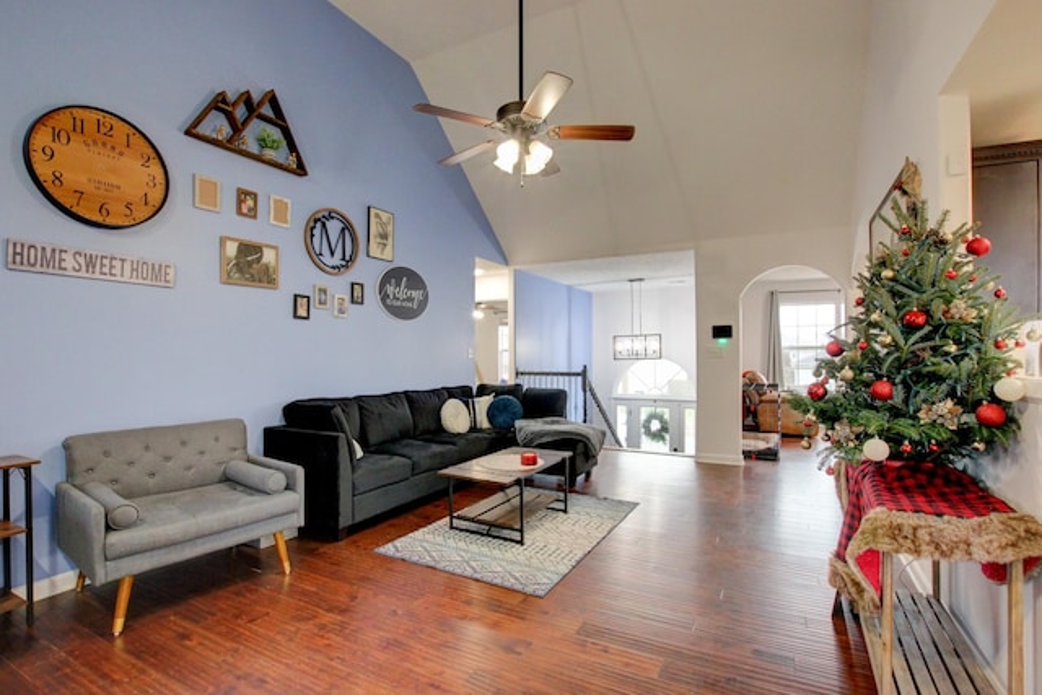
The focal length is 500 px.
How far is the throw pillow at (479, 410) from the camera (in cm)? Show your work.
Endpoints: (481, 395), (481, 429)
Physical size ≈ 36.4 cm
Apparent size = 429 - 395 = 34 px
Distance from the camera = focal length · physical size / apparent size = 500 · 36.4 / 34 = 535.3 cm
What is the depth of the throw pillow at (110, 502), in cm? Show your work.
Endpoints: (93, 481), (129, 528)
Physical size ≈ 27.9 cm
Apparent size = √((129 - 93)² + (528 - 481)²) = 59 px
Distance from the camera = focal length · physical size / apparent size = 500 · 27.9 / 59 = 236.4 cm
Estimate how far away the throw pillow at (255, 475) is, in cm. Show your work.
Endpoints: (224, 468), (286, 486)
Physical size ≈ 39.1 cm
Apparent size = √((286 - 224)² + (486 - 468)²) = 65 px
Distance from the camera = focal length · physical size / apparent size = 500 · 39.1 / 65 = 300.8 cm
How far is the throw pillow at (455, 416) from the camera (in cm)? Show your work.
Endpoints: (455, 398), (455, 434)
Physical size ≈ 36.7 cm
Apparent size = 434 - 398 = 36 px
Distance from the camera = focal length · physical size / apparent size = 500 · 36.7 / 36 = 509.7 cm
